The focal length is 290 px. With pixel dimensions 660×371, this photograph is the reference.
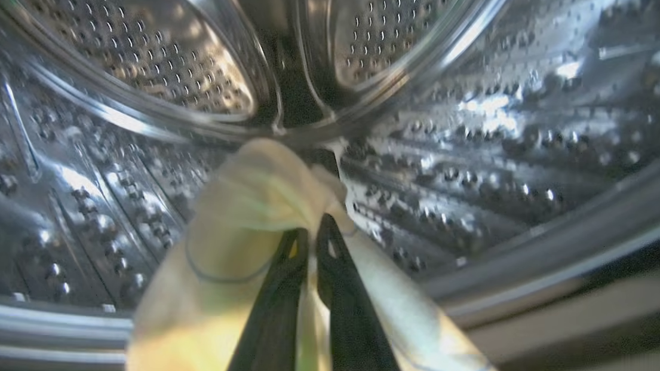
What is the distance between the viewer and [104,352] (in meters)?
0.126

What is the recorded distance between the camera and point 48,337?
0.386ft

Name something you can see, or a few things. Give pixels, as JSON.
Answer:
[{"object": "pale yellow garment", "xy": [243, 211]}]

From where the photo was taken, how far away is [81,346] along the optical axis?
0.122 m

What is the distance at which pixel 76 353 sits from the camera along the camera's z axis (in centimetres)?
12.0
